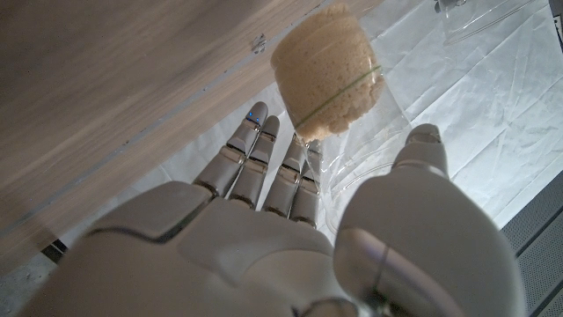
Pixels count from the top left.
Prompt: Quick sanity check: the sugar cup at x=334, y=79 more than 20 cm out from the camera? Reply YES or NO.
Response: NO.

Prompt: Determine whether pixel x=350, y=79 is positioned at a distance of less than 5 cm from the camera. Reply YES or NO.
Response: NO.

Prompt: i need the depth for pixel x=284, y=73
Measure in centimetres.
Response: Around 11.4 cm.

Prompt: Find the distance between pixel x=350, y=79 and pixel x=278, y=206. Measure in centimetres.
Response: Around 7.4 cm.

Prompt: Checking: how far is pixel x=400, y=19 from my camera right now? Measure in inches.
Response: Around 22.4 in.

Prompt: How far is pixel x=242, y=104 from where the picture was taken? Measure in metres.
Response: Around 0.497 m.

